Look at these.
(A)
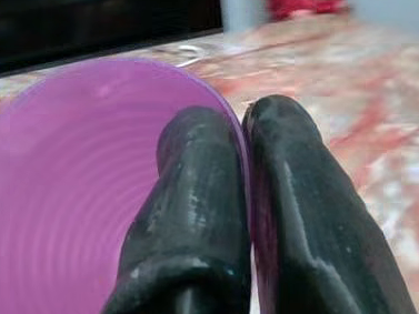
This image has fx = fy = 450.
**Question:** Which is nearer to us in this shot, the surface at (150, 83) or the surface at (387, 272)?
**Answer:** The surface at (387, 272)

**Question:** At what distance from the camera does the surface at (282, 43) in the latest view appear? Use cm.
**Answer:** About 78.1 cm

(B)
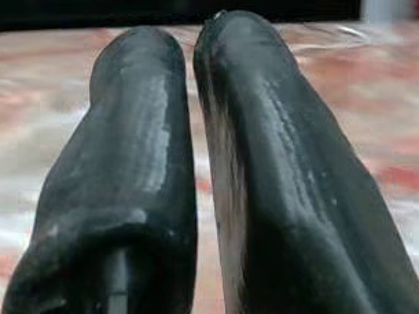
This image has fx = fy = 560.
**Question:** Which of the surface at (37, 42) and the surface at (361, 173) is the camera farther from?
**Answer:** The surface at (37, 42)

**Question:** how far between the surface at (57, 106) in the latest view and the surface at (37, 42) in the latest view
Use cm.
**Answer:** About 29.4 cm

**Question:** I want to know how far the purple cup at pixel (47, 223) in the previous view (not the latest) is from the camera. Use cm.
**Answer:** About 12.2 cm

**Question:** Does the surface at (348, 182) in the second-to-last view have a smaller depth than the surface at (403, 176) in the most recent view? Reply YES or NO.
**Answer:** YES

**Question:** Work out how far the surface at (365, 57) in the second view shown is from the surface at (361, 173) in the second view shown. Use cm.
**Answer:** About 75.8 cm

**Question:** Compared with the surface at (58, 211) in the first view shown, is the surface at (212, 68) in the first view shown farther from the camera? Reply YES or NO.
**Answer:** YES

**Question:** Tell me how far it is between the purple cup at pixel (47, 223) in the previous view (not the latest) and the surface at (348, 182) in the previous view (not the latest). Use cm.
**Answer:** About 8.4 cm

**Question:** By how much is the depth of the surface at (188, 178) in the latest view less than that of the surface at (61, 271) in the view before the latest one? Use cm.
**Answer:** 5.1 cm

